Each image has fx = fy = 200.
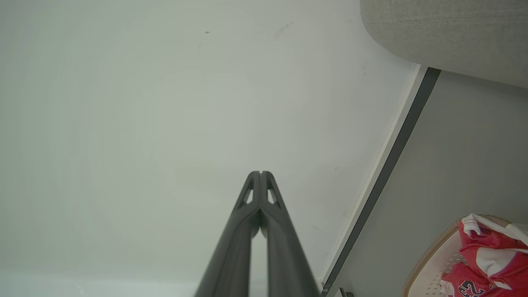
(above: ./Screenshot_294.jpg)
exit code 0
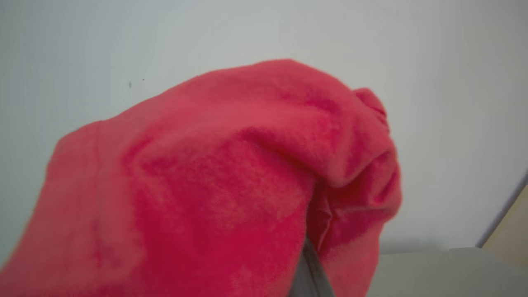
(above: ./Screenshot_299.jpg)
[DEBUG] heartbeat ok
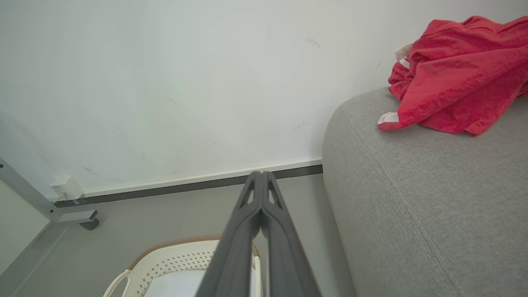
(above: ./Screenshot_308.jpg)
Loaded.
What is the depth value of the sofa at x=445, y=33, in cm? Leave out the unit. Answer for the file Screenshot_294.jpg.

19.0

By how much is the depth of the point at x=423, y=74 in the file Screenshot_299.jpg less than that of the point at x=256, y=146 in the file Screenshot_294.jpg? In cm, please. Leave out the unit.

21.2

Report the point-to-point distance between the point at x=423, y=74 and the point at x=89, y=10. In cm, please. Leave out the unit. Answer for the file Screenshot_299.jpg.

56.6

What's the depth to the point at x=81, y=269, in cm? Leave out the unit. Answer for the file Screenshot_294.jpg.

83.9

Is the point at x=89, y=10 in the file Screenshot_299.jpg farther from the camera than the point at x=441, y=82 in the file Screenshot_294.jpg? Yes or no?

No

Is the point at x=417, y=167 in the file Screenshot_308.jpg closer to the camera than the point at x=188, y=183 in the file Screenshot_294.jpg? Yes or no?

Yes

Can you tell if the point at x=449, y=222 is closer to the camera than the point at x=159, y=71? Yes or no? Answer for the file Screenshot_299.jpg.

No

